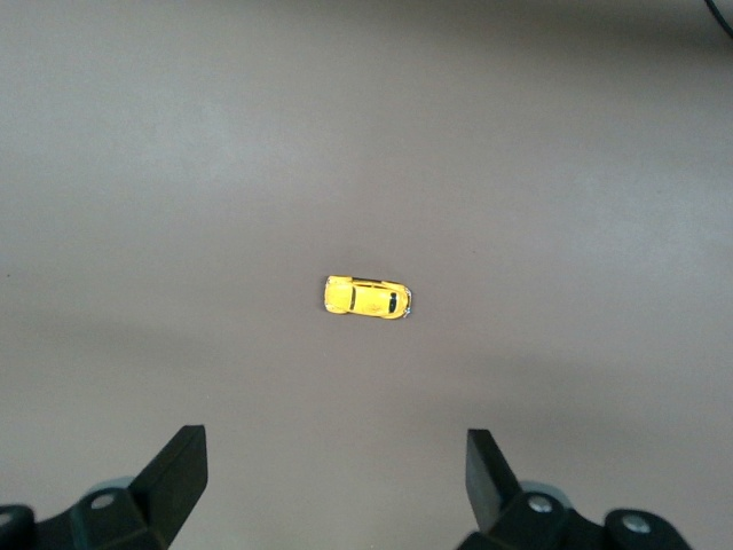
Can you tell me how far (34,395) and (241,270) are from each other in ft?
1.13

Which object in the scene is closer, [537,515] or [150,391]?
[537,515]

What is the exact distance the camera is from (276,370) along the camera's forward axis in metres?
0.60

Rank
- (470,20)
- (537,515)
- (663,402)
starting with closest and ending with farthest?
(537,515) < (470,20) < (663,402)

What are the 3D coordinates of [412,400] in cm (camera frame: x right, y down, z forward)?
(5.9, 16.7, 59.7)

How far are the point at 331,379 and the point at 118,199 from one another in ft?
1.21

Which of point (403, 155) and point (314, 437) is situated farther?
point (314, 437)

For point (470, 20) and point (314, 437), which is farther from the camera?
point (314, 437)

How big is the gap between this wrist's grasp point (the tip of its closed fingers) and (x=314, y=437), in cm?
47.5

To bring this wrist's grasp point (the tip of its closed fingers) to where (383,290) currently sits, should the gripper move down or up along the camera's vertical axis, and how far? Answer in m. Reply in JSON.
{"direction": "up", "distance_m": 0.043}

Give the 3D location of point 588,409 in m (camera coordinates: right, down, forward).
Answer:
(0.293, 0.178, 0.590)

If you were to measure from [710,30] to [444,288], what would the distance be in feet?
1.47

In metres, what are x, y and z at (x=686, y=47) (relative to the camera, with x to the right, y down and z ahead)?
(0.388, -0.280, 0.537)

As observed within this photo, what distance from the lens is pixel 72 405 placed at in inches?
24.09

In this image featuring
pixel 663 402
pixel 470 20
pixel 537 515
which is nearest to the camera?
pixel 537 515

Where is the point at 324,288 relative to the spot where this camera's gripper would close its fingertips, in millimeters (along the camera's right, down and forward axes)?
(-48, -45, 420)

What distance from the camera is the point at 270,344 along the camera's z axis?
0.59 meters

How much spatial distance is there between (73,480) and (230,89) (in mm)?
585

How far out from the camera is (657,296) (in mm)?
570

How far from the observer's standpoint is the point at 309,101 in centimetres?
55.8

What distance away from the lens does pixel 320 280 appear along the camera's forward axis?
0.58 metres

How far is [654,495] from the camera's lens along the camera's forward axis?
60.0 cm

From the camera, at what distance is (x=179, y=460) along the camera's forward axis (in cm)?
12.9

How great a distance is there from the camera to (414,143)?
56.0cm

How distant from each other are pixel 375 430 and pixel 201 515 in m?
0.28

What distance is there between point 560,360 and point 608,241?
166 millimetres

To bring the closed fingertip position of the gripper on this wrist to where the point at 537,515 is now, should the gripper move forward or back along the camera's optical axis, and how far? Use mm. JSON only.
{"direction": "back", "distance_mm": 63}
